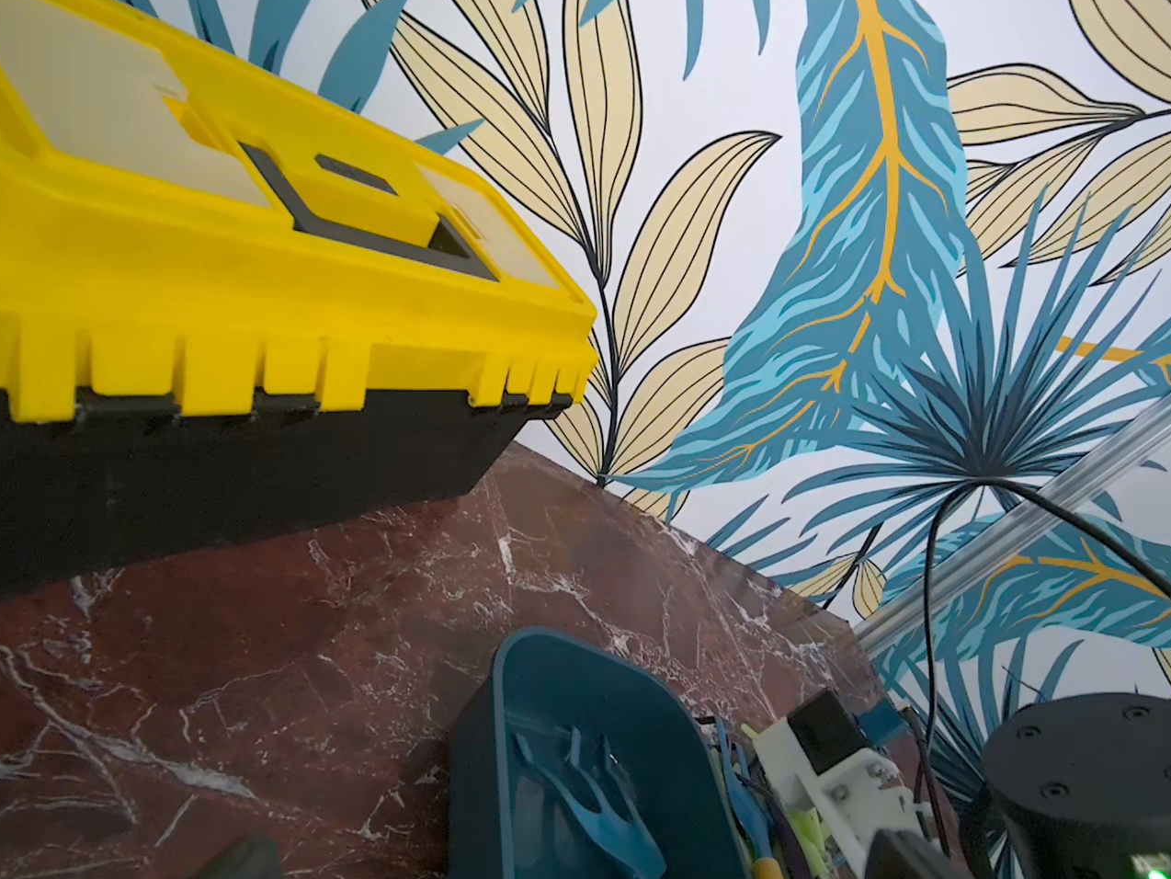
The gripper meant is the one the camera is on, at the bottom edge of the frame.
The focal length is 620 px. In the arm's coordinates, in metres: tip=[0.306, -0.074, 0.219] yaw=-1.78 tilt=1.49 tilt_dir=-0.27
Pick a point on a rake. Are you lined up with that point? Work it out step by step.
Rake: at (593, 823)
Where the gripper would land if lowered straight down: below the picture
Gap right in the picture ≈ 0.165 m
Gap up in the picture ≈ 0.160 m
Picture right, in the arm's axes = (cos(yaw), sin(yaw)) = (cos(-1.78), sin(-1.78)) = (-0.208, -0.978)
Picture up, in the arm's axes = (-sin(yaw), cos(yaw)) = (0.978, -0.208)
Move = gap right × picture right + gap up × picture up = 0.165 × (-0.208, -0.978) + 0.160 × (0.978, -0.208) = (0.122, -0.195) m
Goal = tip + move = (0.306, -0.074) + (0.122, -0.195) = (0.428, -0.269) m
Distance to move = √(0.122² + (-0.195)²) = 0.230 m
Lined up (within 0.02 m)? 0.230 ≥ 0.02, so no
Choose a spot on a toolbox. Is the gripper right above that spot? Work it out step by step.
Toolbox: at (169, 245)
Where the gripper would land if lowered straight down: below the picture
Gap right in the picture ≈ -0.130 m
Gap up in the picture ≈ 0.143 m
Picture right, in the arm's axes = (cos(yaw), sin(yaw)) = (cos(-1.78), sin(-1.78)) = (-0.208, -0.978)
Picture up, in the arm's axes = (-sin(yaw), cos(yaw)) = (0.978, -0.208)
Move = gap right × picture right + gap up × picture up = -0.130 × (-0.208, -0.978) + 0.143 × (0.978, -0.208) = (0.167, 0.097) m
Goal = tip + move = (0.306, -0.074) + (0.167, 0.097) = (0.473, 0.023) m
Distance to move = √(0.167² + 0.097²) = 0.193 m
Lined up (within 0.02 m)? 0.193 ≥ 0.02, so no
